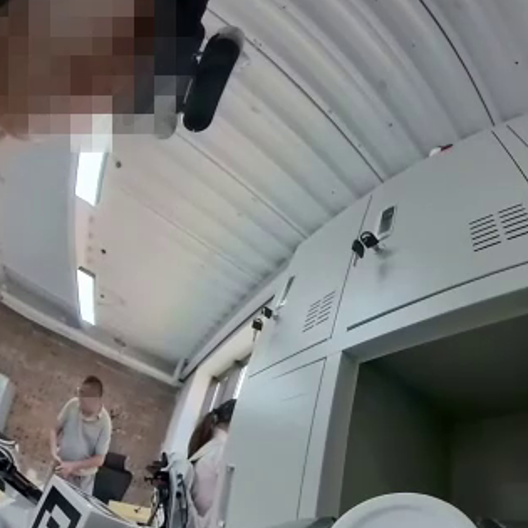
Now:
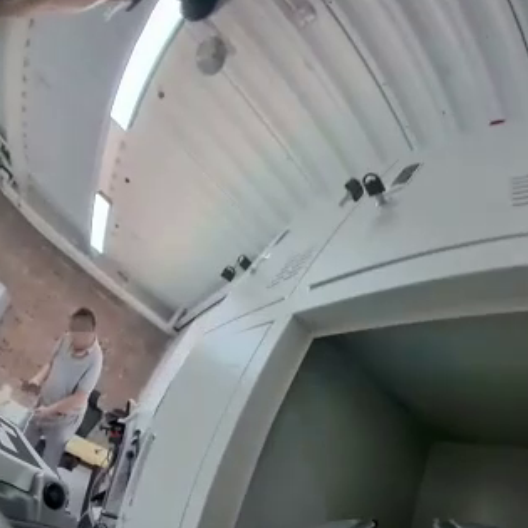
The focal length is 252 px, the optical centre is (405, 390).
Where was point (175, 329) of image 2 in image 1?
[180, 380]
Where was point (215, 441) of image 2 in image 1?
[310, 448]
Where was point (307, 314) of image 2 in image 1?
[353, 349]
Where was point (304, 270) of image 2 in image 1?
[333, 314]
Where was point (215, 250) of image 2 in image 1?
[206, 299]
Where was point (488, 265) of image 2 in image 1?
[467, 301]
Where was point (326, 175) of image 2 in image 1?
[300, 211]
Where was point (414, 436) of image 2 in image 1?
[438, 423]
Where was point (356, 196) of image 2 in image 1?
[360, 254]
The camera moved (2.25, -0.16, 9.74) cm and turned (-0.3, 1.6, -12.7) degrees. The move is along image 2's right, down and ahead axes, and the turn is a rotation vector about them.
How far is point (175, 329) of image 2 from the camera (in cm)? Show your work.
In image 1: (180, 380)
Lens distortion: too large to triangulate
Depth by eye: about 317.1 cm
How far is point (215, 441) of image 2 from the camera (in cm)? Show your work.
In image 1: (310, 448)
Lens distortion: too large to triangulate
Depth by eye: about 16.6 cm
